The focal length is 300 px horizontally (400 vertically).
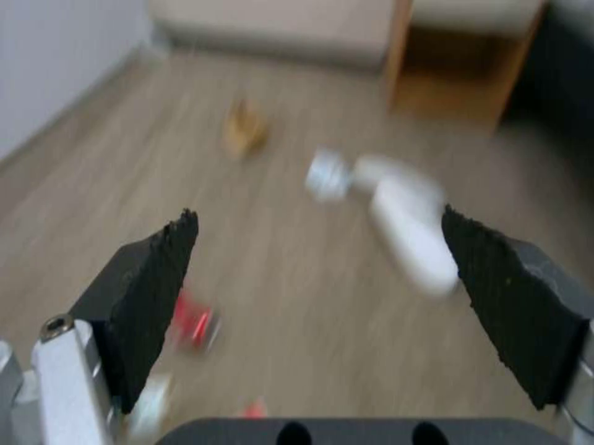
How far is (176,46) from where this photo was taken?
1.397 m

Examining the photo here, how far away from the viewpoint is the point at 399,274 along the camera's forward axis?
2.296ft

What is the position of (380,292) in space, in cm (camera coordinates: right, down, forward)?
(18.4, 11.8, 66.8)

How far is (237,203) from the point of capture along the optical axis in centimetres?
81.1

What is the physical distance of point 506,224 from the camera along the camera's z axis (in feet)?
2.663

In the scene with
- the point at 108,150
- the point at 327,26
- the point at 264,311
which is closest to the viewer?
the point at 264,311

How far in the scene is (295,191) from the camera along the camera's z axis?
849 millimetres

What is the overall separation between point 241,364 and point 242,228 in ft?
0.902

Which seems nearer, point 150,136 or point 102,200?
point 102,200

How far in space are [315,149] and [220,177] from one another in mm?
311

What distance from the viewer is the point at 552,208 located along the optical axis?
855 mm

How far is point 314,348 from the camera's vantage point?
0.585 m

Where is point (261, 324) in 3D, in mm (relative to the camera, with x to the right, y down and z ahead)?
(-74, 156, 610)

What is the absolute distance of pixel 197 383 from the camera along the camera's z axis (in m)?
0.533

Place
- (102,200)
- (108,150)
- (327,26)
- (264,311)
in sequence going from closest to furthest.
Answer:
(264,311)
(102,200)
(108,150)
(327,26)

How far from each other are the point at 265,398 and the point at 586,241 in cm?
87.3

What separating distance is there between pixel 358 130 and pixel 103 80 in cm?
97.3

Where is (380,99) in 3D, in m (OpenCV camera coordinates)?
(0.327, -0.366, 1.191)

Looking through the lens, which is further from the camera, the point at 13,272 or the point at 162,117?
the point at 162,117

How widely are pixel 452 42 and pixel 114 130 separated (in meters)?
1.250

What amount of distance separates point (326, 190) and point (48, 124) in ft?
2.933

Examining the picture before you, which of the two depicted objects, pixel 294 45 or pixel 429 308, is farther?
pixel 294 45

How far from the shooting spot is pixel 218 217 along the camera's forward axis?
77.7 cm
